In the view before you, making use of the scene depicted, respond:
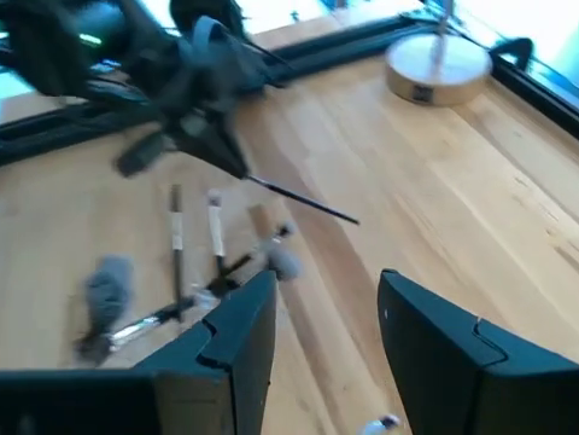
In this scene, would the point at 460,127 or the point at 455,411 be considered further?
the point at 460,127

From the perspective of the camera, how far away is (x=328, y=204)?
0.442 m

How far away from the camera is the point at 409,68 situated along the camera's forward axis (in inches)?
21.34

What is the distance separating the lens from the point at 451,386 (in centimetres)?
6.6

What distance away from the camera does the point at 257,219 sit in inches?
17.28

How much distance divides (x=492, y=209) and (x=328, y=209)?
177 mm

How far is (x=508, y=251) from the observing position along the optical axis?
381 mm

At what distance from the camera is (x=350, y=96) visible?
1.859 ft

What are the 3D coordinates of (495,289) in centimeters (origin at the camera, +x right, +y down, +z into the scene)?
(19.2, 6.7, 35.8)

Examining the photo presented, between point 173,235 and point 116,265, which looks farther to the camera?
point 173,235

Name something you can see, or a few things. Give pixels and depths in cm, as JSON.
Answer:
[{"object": "wooden desk", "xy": [481, 206], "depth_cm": 42.0}]

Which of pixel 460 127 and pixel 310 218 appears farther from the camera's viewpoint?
pixel 460 127

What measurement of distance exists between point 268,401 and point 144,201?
279 millimetres

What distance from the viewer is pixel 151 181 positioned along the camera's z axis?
0.493 m

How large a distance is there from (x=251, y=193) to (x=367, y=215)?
0.452 feet

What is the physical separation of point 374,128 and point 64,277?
0.408 m

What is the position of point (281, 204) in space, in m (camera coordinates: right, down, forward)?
(-0.009, -0.015, 0.449)

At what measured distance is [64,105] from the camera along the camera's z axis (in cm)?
58.6
